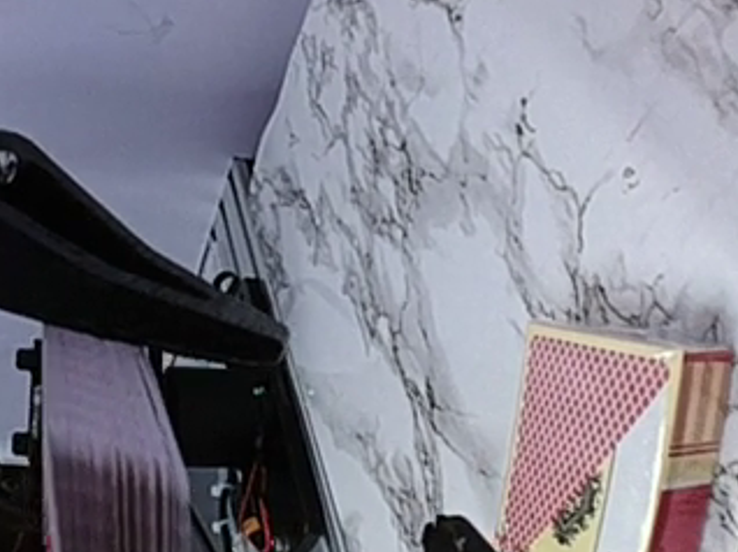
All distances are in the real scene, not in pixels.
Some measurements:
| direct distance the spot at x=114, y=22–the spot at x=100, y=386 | 47.6 cm |
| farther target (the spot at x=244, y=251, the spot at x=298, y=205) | the spot at x=244, y=251 |
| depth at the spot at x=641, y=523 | 19.0 cm |
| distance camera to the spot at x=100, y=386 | 9.7 cm |
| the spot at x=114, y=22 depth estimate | 51.1 cm |
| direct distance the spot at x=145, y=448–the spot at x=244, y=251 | 50.3 cm |
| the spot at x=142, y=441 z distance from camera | 8.3 cm |
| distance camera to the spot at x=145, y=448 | 8.1 cm |
